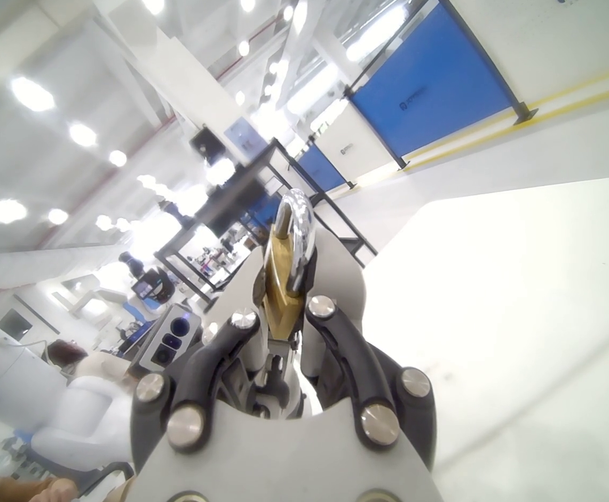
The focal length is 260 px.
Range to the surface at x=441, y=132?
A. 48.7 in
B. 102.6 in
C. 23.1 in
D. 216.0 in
B. 102.6 in
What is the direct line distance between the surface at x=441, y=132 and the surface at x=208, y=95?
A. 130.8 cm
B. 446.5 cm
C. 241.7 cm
C. 241.7 cm
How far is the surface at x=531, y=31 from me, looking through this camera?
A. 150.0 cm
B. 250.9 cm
A. 150.0 cm
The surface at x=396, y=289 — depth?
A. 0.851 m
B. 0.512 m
B. 0.512 m
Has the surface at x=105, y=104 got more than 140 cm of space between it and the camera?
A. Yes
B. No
A. Yes
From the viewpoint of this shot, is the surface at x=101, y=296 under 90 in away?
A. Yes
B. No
B. No
